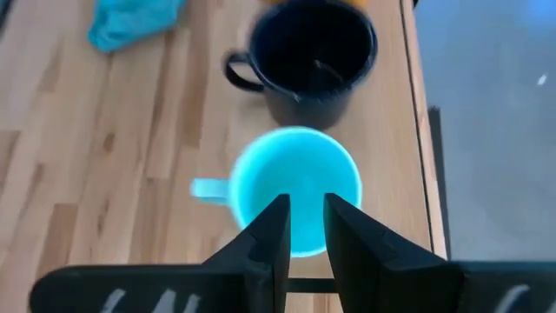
Prompt: Comparing the black mug seen at <309, 56> with the teal mug seen at <296, 163>, which one lies farther from the fingertips of the gripper?
Response: the black mug

Prompt: Relative to the handle seen at <207, 188>, is the gripper on the right or the left in this photo?
Response: right

Prompt: For reaching the handle seen at <207, 188>, does the black mug seen at <309, 56> go up or down in the picture?
Response: down

Prompt: Hey, can you tell me whether the handle seen at <207, 188> is closer to the camera or farther from it than the black mug seen at <309, 56>?
Response: closer

